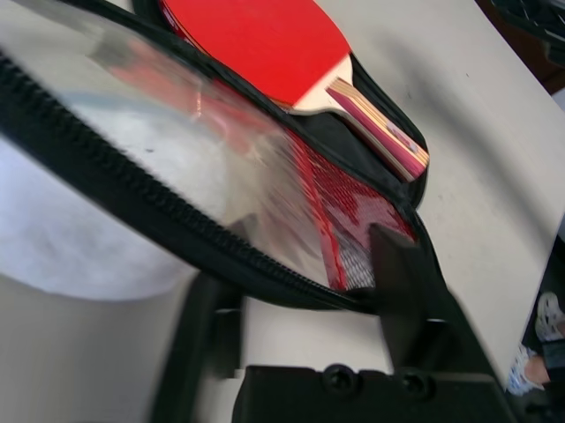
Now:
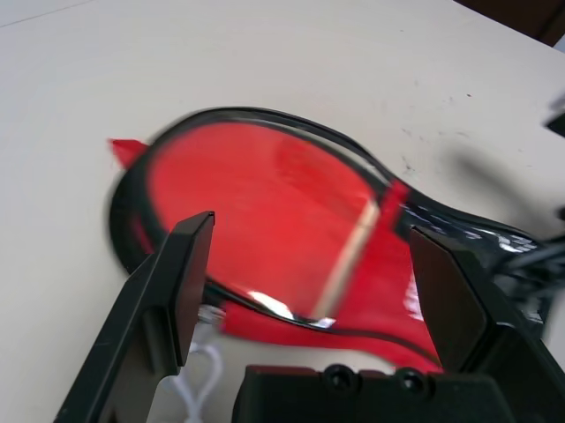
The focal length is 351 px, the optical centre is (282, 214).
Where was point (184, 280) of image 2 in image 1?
on the gripper
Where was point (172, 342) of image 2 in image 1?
on the gripper
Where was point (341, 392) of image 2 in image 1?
on the gripper
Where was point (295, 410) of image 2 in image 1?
on the gripper
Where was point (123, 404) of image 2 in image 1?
on the gripper
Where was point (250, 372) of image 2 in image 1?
on the gripper
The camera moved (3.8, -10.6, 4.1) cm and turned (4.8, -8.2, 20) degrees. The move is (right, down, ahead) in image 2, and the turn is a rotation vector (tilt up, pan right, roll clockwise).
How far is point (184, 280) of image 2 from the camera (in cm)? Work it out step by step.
Same point in image 1: it moves with the camera, so can't triangulate
Estimated depth ≈ 8.8 cm
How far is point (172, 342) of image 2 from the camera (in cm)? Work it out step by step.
Same point in image 1: it moves with the camera, so can't triangulate
Estimated depth ≈ 8.3 cm
